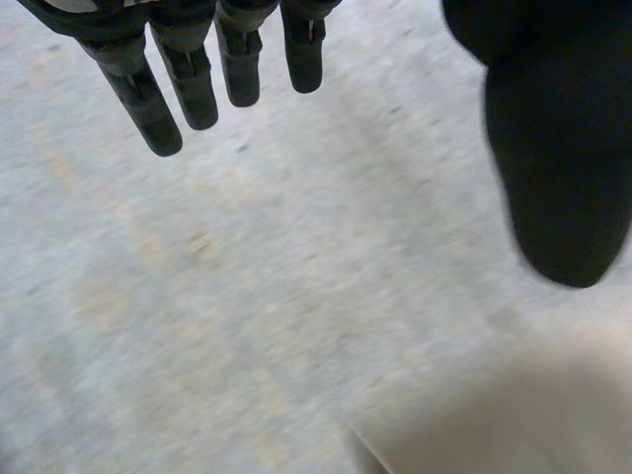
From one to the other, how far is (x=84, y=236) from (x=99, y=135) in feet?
0.454

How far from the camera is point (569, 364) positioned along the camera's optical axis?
481 mm

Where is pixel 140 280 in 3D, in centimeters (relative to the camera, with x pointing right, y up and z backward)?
(-22.0, -5.1, -48.3)

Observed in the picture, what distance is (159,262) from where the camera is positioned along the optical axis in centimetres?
48.8

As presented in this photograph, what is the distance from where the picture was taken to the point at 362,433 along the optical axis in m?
0.458

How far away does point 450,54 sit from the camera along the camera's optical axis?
558mm

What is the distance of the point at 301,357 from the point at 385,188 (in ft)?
0.802

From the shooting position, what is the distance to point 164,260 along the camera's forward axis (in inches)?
19.23

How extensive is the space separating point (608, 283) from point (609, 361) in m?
0.099

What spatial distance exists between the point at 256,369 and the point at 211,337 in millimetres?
67

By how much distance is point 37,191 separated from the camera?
1.637 ft

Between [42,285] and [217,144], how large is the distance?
281 mm

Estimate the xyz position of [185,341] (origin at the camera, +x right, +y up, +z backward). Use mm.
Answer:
(-160, -123, -470)

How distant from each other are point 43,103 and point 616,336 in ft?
2.671

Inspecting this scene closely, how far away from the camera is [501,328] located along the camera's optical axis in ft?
1.603

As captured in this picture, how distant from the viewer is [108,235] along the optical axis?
1.614 feet

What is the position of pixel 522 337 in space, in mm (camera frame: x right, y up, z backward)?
(261, -123, -487)

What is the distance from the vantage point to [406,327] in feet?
1.590
